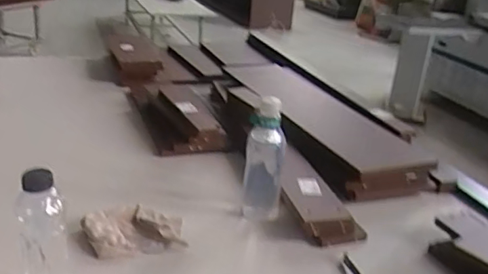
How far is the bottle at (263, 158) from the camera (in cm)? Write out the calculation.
Endpoints: (270, 96), (258, 220)
True size: about 25.1 cm
Size in pixels = sqrt((270 - 258)^2 + (220 - 96)^2) = 125 px
Focal length: about 520 px
Distance = focal length * true size / size in pixels = 520 * 25.1 / 125 = 104.4 cm
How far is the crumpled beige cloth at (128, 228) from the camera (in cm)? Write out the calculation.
Endpoints: (86, 238), (182, 223)
True size: about 17.8 cm
Size in pixels = sqrt((182 - 86)^2 + (238 - 223)^2) = 97 px
Distance = focal length * true size / size in pixels = 520 * 17.8 / 97 = 95.4 cm
